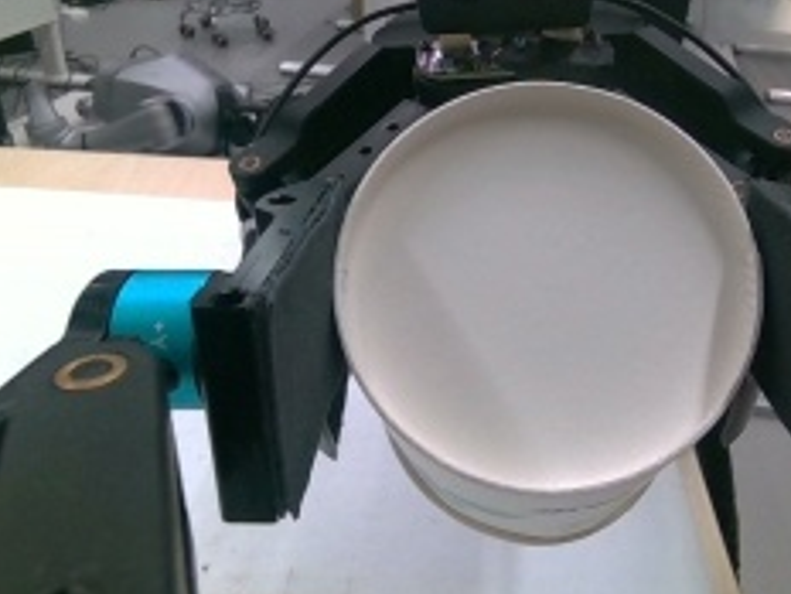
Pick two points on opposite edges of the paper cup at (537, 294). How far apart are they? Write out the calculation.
Actual span ≈ 4.8 cm
Opposite edges: (391, 147), (687, 444)
Span in the image = √((687 − 391)² + (444 − 147)²) = 419 px
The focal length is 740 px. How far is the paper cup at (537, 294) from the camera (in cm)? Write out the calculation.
Depth = focal length × actual span / span in the image = 740 × 4.8 / 419 = 8.5 cm
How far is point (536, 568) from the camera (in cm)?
29.5
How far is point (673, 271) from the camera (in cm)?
8.6
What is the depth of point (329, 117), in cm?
18.1
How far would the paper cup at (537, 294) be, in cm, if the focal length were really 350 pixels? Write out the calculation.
Depth = focal length × actual span / span in the image = 350 × 4.8 / 419 = 4.0 cm
